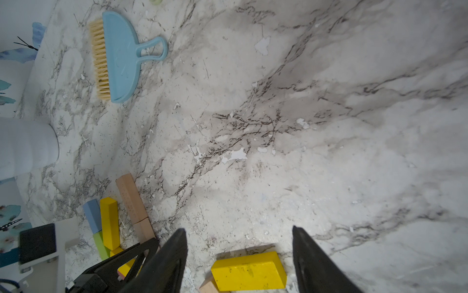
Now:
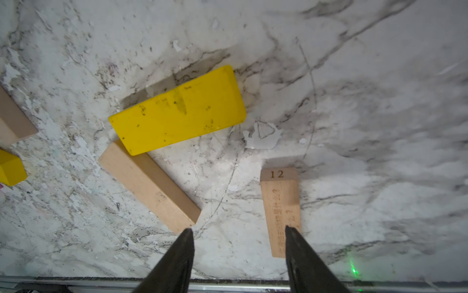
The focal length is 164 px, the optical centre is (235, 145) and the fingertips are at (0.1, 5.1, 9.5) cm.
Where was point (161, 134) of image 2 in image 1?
[239, 283]
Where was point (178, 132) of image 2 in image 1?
[248, 285]
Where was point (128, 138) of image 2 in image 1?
[219, 281]
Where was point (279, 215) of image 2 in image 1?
out of view
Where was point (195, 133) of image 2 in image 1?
[257, 287]
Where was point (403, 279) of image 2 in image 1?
out of view
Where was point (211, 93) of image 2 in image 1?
[266, 270]
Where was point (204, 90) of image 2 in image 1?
[263, 268]
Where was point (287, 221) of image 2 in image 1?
out of view
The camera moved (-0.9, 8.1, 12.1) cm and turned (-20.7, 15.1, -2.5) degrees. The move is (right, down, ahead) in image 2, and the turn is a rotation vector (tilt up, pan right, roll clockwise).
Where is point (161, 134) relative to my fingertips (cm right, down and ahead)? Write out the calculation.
In image 1: (239, 283)
Lens distortion: small, but non-square pixels can throw off triangulation
Estimated depth ≈ 10.8 cm
Right of the camera = (x - centre x) * depth / focal length = (161 - 235) * 10.8 / 164 = -4.9 cm
Down from the camera = (y - centre y) * depth / focal length = (134 - 145) * 10.8 / 164 = -0.7 cm
Offset = (right, down, depth) - fingertips = (-4.9, -0.7, 10.8) - (0.1, 5.1, 9.5) = (-5.0, -5.8, 1.3) cm
Would the fingertips close on that exact spot? no
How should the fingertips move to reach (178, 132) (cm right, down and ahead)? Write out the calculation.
In image 1: (248, 285)
Lens distortion: small, but non-square pixels can throw off triangulation
Estimated depth ≈ 10.5 cm
Right of the camera = (x - centre x) * depth / focal length = (178 - 235) * 10.5 / 164 = -3.6 cm
Down from the camera = (y - centre y) * depth / focal length = (132 - 145) * 10.5 / 164 = -0.8 cm
Offset = (right, down, depth) - fingertips = (-3.6, -0.8, 10.5) - (0.1, 5.1, 9.5) = (-3.7, -5.9, 1.0) cm
Would the fingertips close on that exact spot? no
